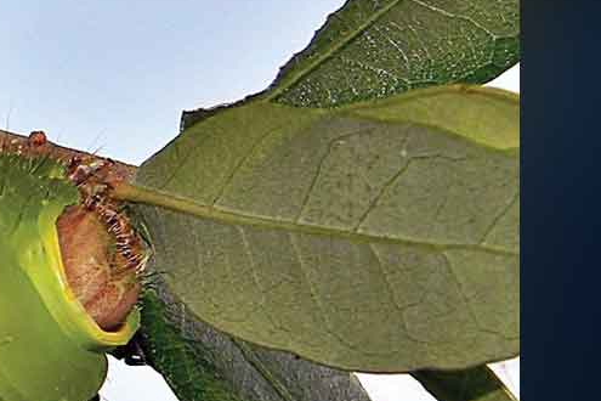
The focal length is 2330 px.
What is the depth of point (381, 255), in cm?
15.7
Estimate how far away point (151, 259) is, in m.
0.166
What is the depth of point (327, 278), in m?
0.159
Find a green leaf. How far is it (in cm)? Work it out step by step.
Pixel: (345, 227)
Edge pixels: (136, 209), (517, 242)
Apparent span = sqrt((517 - 136)^2 + (242 - 209)^2) = 382 px
Actual span ≈ 2.6 cm
Depth = focal length * actual span / apparent span = 2330 * 2.6 / 382 = 15.9 cm
